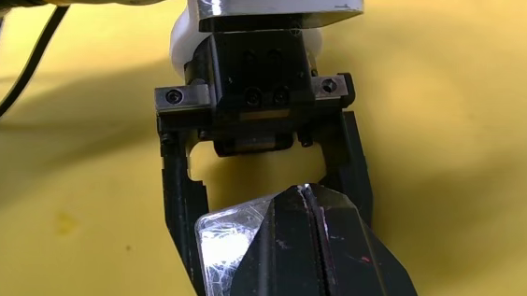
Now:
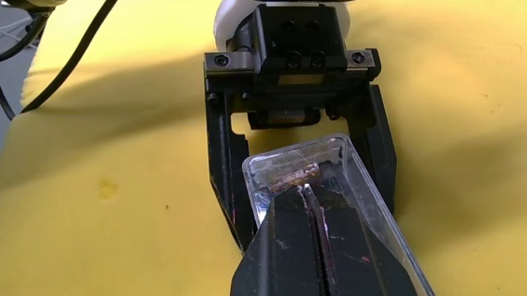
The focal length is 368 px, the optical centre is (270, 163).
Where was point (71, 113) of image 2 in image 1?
[26, 131]
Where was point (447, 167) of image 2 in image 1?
[433, 200]
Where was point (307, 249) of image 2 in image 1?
on the gripper
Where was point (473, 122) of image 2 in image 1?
[462, 146]
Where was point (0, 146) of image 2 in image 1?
out of view
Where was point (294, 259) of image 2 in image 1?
on the gripper
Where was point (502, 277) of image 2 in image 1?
out of view
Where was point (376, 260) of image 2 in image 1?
on the gripper
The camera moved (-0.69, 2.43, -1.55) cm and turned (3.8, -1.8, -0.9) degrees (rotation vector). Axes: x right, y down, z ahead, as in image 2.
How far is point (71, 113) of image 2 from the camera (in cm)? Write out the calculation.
Same point in image 1: (26, 131)
Lens distortion: small
Corrected for the turn = (26, 131) rotated by (-3.8, 1.8, 0.9) degrees = (44, 152)
Disparity in y = 152 - 113 = 39 px
Pixels from centre = 152 - 163 = -11 px
Depth = (focal length * move down - pixels from centre * move ahead) / disparity = (368 * 2.43 - (-11) * (-1.55)) / 39 = (894.24 - 17.05) / 39 = 877.19 / 39 = 22.5 cm
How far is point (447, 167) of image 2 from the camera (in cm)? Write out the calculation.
Same point in image 1: (433, 200)
Lens distortion: small
Corrected for the turn = (433, 200) rotated by (-3.8, 1.8, 0.9) degrees = (448, 228)
Disparity in y = 228 - 167 = 61 px
Pixels from centre = 228 - 163 = 65 px
Depth = (focal length * move down - pixels from centre * move ahead) / disparity = (368 * 2.43 - 65 * (-1.55)) / 61 = (894.24 - (-100.75)) / 61 = 994.99 / 61 = 16.3 cm
